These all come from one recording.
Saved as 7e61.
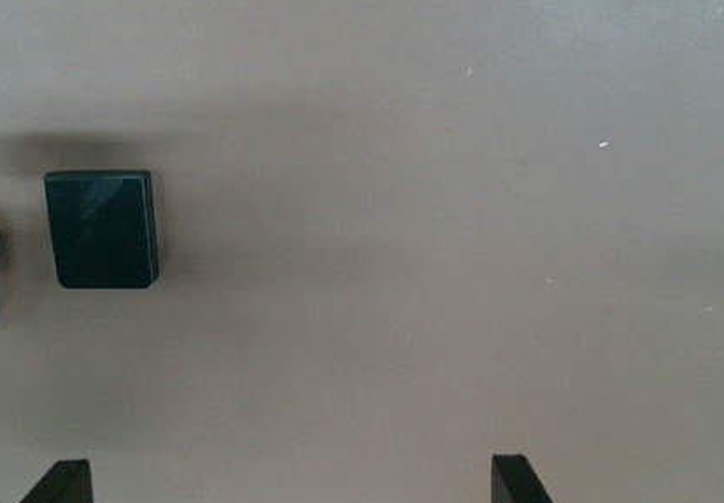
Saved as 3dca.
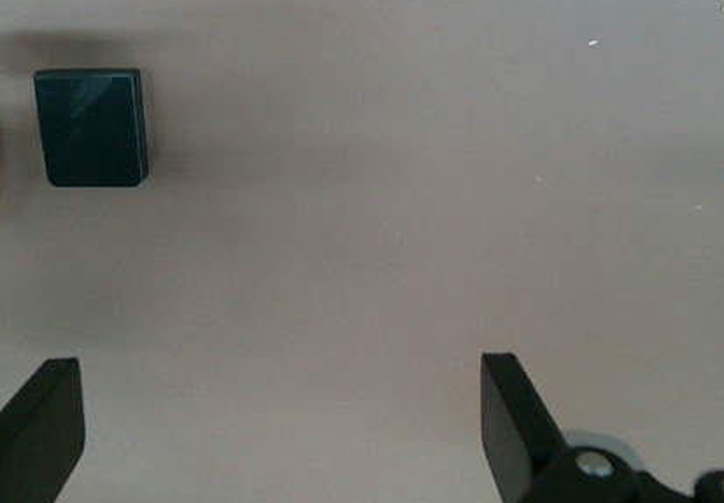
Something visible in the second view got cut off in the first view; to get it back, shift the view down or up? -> Down.
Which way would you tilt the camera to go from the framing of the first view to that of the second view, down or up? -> Down.
